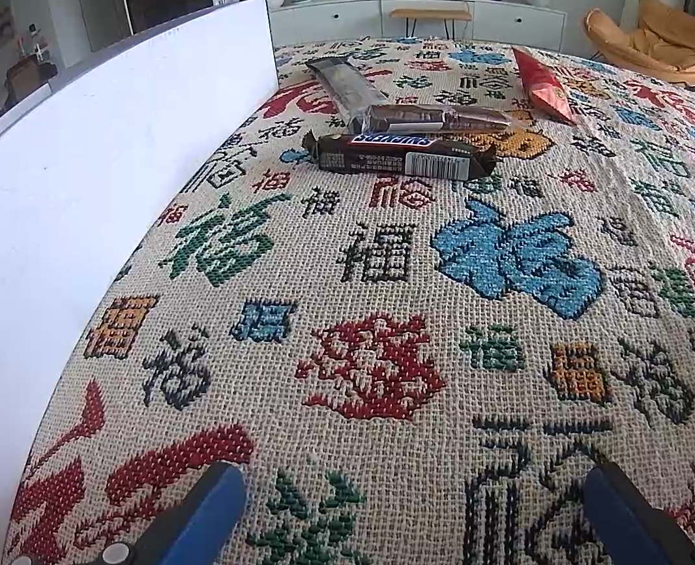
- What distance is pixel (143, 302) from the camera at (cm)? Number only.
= 17.1
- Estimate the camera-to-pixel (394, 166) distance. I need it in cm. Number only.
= 20.9
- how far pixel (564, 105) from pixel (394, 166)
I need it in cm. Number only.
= 16.5
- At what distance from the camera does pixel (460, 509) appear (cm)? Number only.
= 9.3
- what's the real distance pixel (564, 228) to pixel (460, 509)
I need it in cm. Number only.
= 13.7
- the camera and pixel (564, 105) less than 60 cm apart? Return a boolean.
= True
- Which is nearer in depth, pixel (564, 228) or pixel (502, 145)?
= pixel (564, 228)
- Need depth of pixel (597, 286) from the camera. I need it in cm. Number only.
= 14.1
